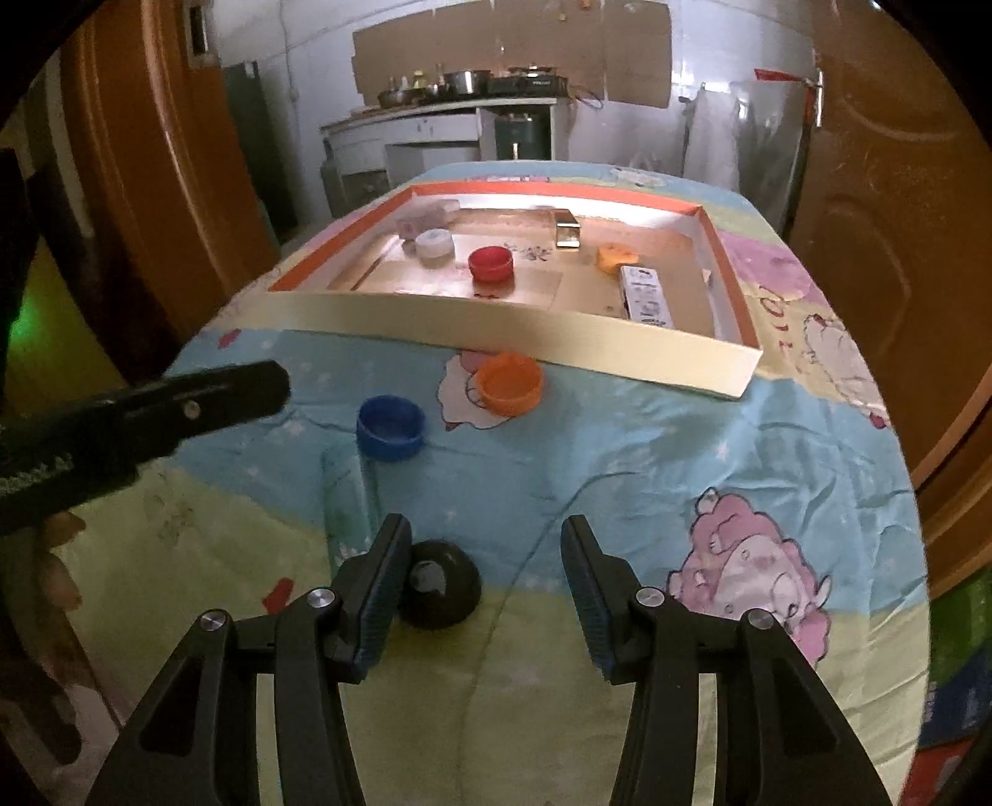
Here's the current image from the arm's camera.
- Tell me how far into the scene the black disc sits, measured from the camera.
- 11.1 cm
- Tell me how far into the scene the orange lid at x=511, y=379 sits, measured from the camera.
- 17.5 cm
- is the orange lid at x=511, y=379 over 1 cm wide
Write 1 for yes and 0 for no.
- 1
